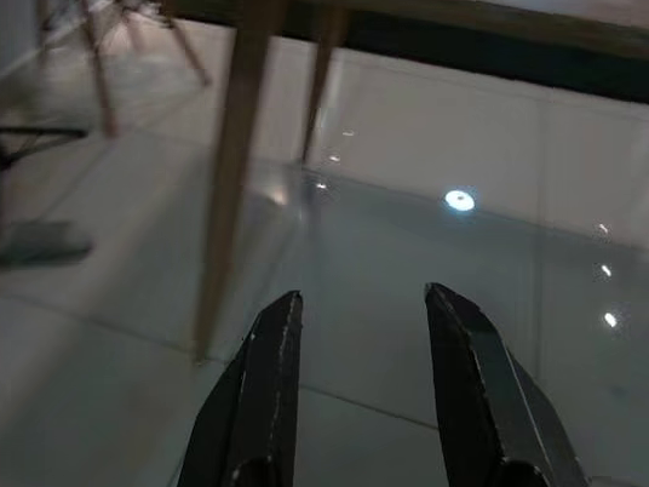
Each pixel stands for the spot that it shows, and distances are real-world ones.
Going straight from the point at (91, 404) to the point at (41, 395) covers 9cm.
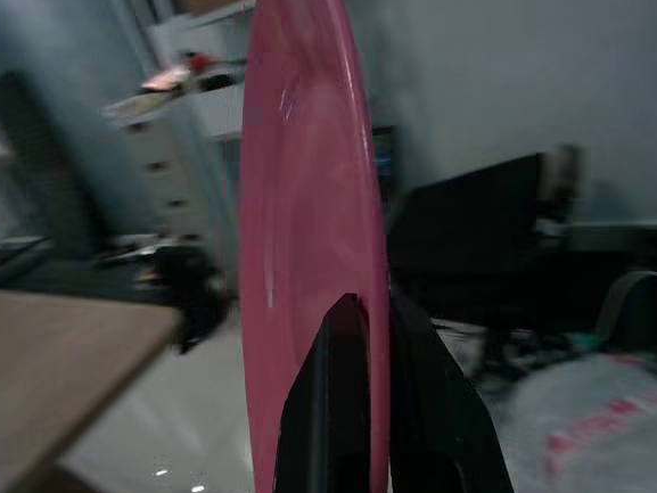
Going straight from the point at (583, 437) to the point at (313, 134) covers 78cm.
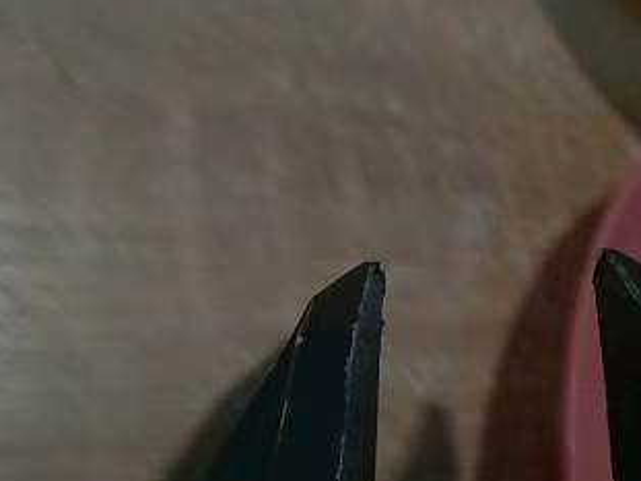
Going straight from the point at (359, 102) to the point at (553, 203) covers 5cm.
